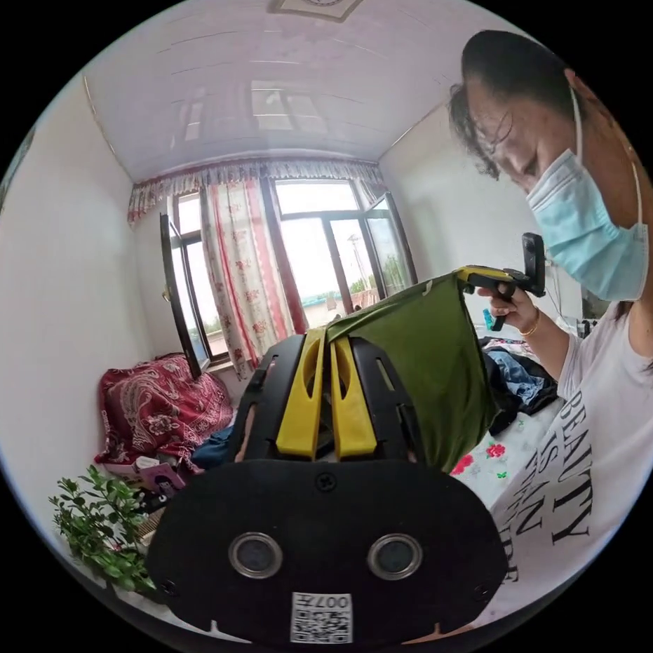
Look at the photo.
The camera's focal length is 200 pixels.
Which is nearer in depth, the spot at pixel (296, 184) or the spot at pixel (379, 241)?
The spot at pixel (296, 184).
What depth would a depth sensor at the camera report for the spot at pixel (371, 156)?
Approx. 2.25 metres.
depth from camera for the spot at pixel (452, 266)
Approx. 2.05 metres.
Estimate depth: the spot at pixel (200, 415).
Approx. 1.16 metres.
Who's closer to the camera, the spot at pixel (217, 243) or the spot at pixel (407, 264)?
The spot at pixel (217, 243).
how far between the spot at pixel (452, 266) and the spot at pixel (200, 415)
Approx. 2.93 metres.
